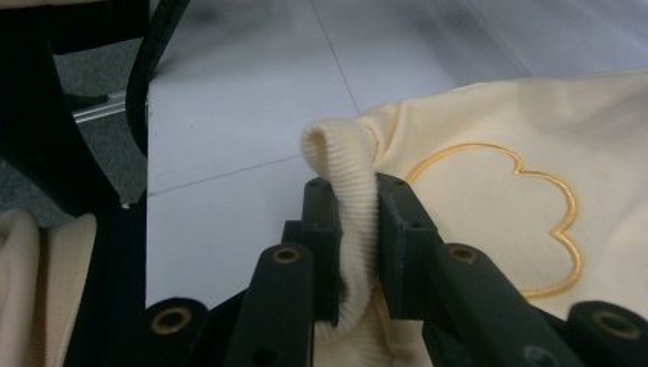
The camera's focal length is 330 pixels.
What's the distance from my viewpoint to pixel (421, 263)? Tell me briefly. Depth: 7.5 centimeters.
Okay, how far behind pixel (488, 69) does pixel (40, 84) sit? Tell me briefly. Close to 7.2 centimeters.
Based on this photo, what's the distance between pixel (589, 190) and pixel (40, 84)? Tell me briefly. roughly 35.0 centimeters
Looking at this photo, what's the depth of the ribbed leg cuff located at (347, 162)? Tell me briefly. About 9.3 centimeters from the camera.
